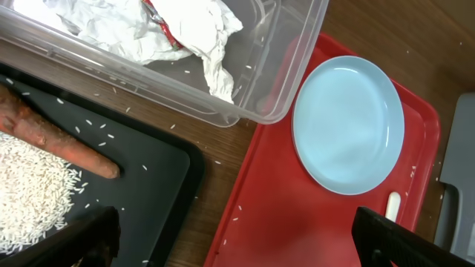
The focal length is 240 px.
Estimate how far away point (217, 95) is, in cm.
26.6
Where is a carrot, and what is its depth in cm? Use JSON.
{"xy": [24, 124], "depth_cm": 20.0}
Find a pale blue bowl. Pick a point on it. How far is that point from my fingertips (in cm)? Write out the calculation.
Where the fingertips would meet: at (235, 219), depth ≈ 9.5 cm
Pale blue bowl: at (349, 117), depth ≈ 33.8 cm
Forward = object depth - fingertip depth = 33.8 - 9.5 = 24.3 cm
Right of the fingertips ≈ 15.7 cm
Down from the fingertips ≈ -5.8 cm
Distance = sqrt(forward^2 + right^2 + down^2) = sqrt(24.3^2 + 15.7^2 + (-5.8)^2) = 29.5 cm
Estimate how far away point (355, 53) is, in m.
0.348
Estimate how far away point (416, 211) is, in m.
0.368
